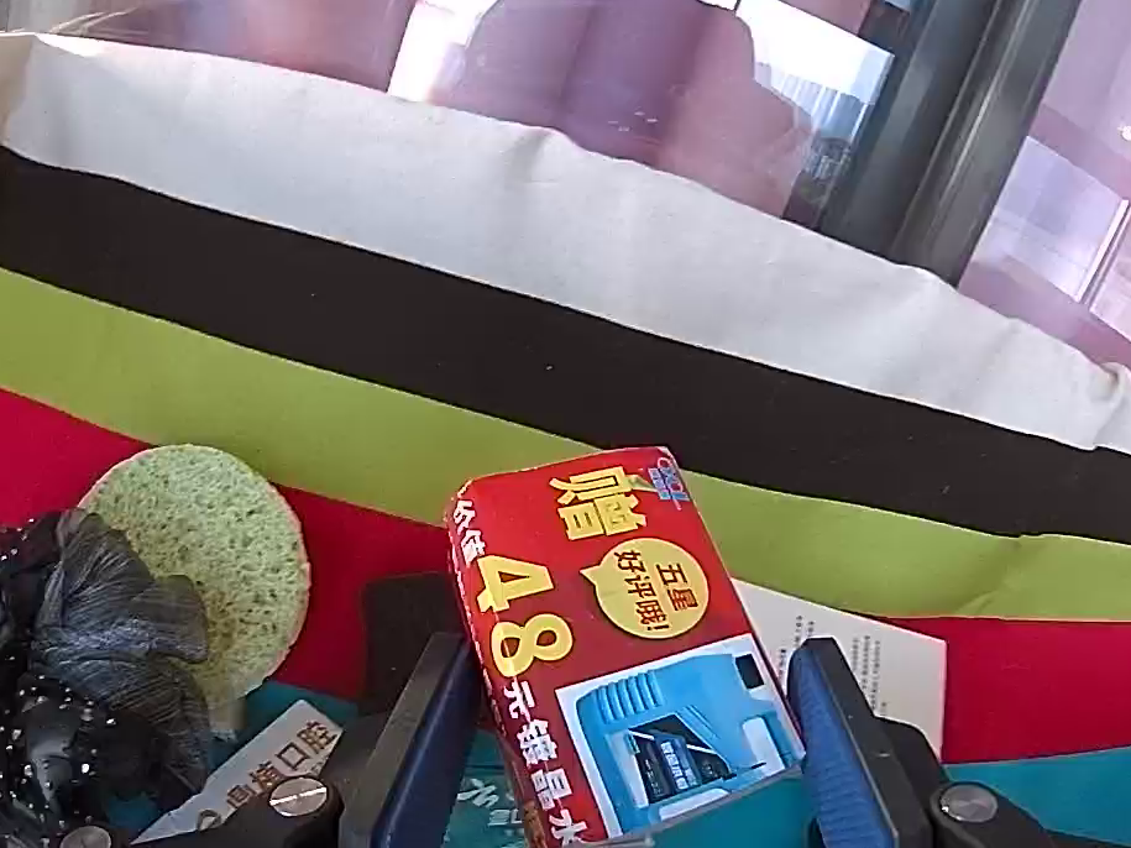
Prompt: In the wrist camera image, does the black scrunchie need to be moved right or left to be at the red box @ (x=626, y=636)?
Response: right

Prompt: Check this for me: is the red box @ (x=626, y=636) narrower than 0.023 metres? Reply YES or NO.
Response: NO

Prompt: The green round sponge stays put; if you carried the red box @ (x=626, y=636) there, would you move it right or left across the image?
Response: left

